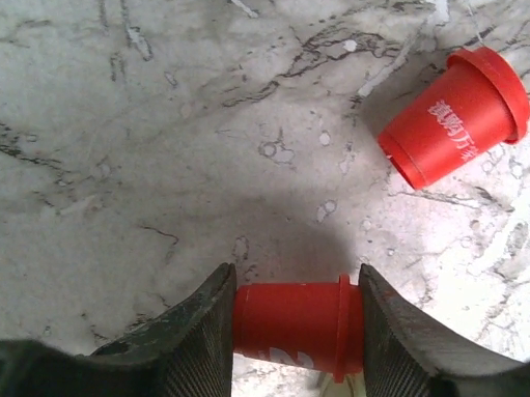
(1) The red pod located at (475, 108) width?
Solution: 2.7 cm
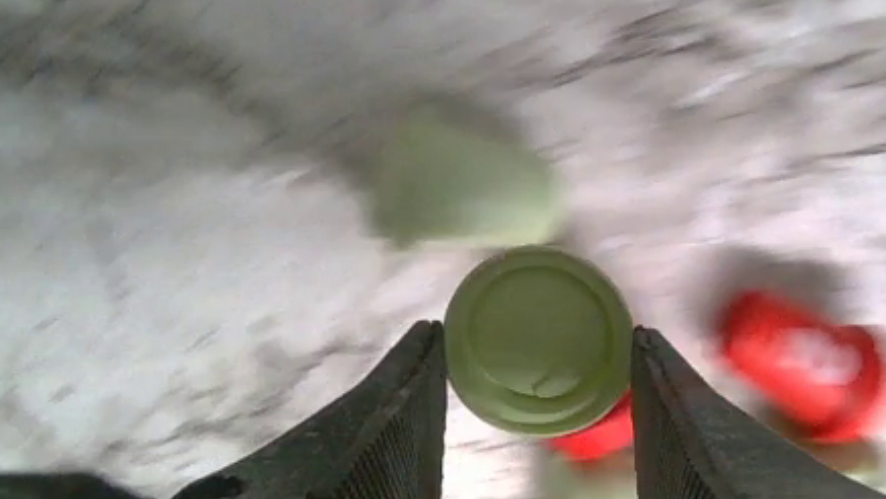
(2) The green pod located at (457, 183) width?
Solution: 3.0 cm
